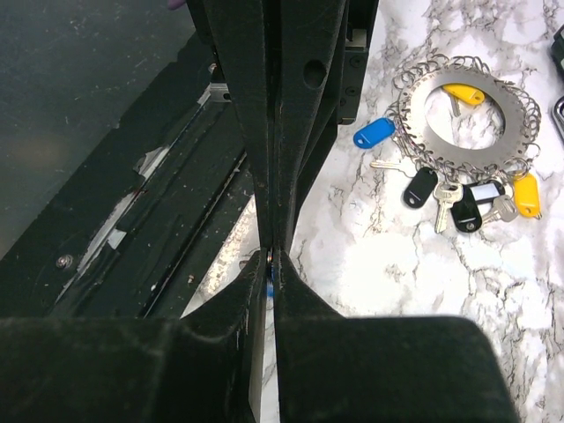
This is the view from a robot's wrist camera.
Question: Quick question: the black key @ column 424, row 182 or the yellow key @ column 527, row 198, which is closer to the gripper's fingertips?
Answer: the black key

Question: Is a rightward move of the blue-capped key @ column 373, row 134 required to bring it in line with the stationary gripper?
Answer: nope

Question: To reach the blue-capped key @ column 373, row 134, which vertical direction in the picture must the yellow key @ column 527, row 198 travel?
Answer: up

